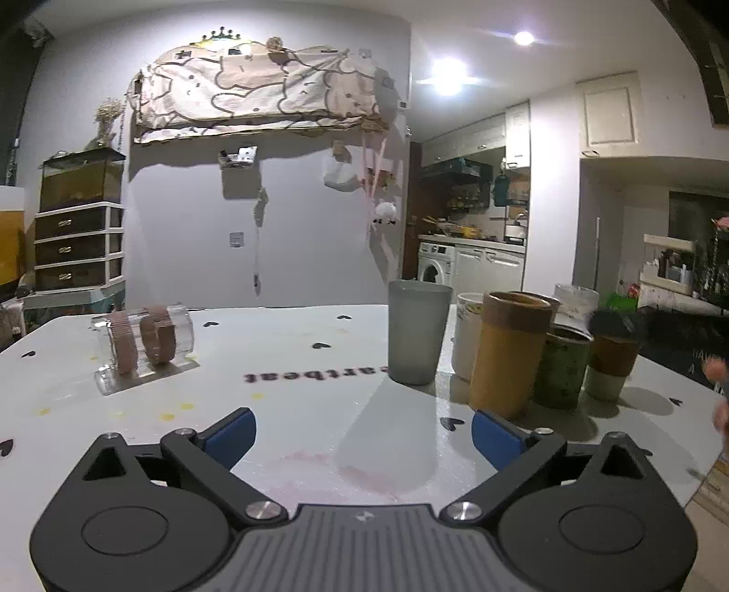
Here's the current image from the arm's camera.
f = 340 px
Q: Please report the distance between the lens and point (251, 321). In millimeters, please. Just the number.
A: 613
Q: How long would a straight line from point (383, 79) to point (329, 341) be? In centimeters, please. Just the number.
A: 122.8
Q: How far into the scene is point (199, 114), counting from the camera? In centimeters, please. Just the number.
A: 94.8
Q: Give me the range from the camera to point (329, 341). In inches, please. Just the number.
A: 20.9
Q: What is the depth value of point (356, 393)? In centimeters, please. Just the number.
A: 36.5
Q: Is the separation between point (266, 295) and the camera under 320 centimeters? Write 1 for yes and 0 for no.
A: 1
